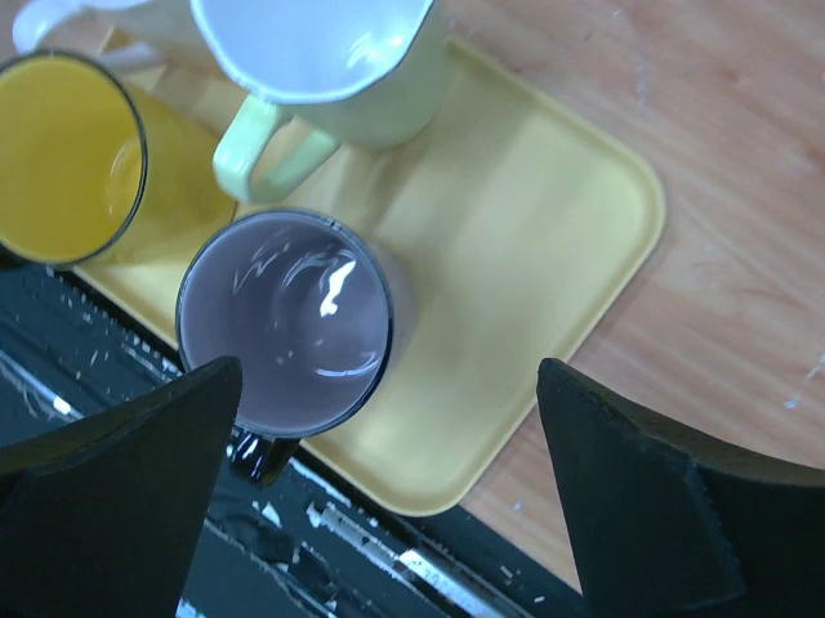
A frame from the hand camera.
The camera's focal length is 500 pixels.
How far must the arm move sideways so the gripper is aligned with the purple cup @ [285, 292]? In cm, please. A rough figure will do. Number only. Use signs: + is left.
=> 6
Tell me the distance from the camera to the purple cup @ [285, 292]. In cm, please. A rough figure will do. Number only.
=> 26
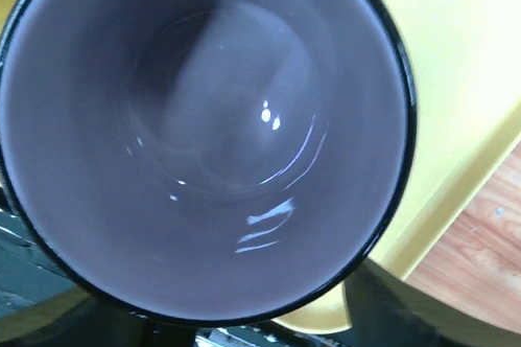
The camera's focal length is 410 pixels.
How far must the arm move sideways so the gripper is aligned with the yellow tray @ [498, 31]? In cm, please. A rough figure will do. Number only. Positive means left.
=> -10
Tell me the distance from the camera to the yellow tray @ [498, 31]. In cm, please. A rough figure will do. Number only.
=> 16
